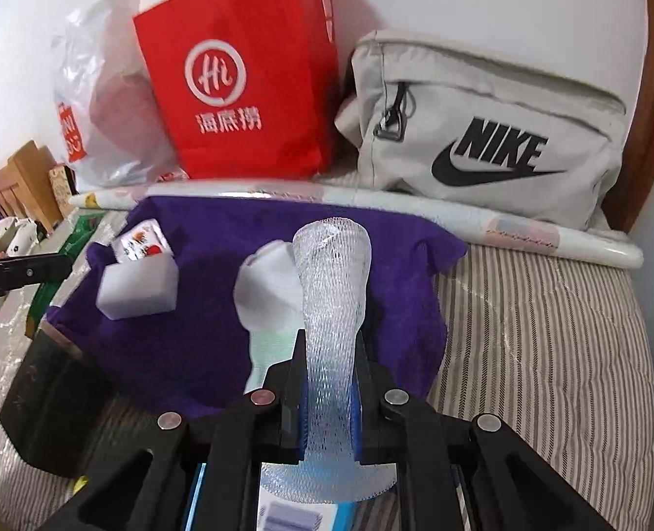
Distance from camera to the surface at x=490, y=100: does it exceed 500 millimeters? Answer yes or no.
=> No
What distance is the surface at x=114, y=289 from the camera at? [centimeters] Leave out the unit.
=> 23.5
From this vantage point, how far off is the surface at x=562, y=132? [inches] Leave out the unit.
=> 8.2
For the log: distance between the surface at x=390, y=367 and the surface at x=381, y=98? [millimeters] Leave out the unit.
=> 259
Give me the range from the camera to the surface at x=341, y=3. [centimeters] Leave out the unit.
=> 28.4
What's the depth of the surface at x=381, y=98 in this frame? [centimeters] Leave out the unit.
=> 27.7
